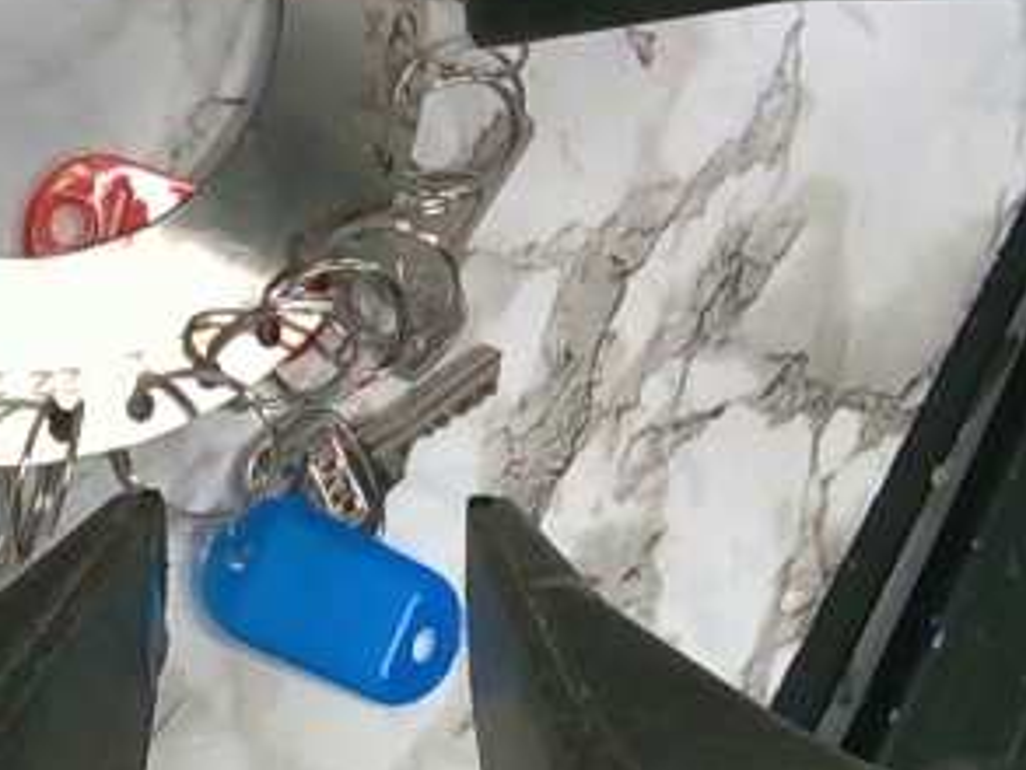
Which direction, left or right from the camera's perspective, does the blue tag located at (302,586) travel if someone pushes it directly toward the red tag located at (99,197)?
left
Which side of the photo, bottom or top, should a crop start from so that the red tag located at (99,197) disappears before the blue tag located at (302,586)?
top
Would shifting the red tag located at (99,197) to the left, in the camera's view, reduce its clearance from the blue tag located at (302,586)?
no
